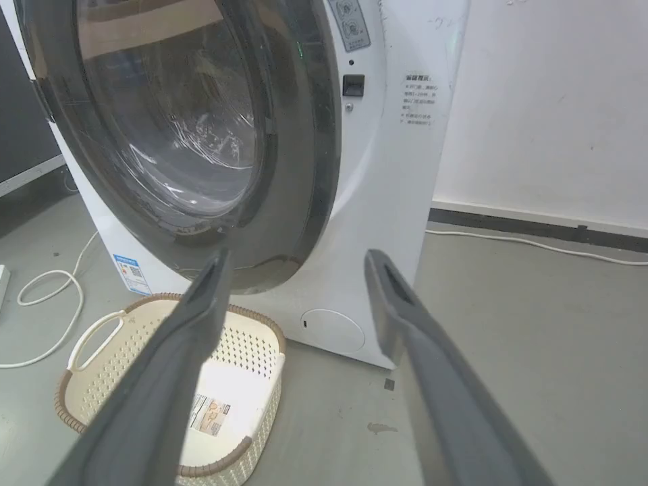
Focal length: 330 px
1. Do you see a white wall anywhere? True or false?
true
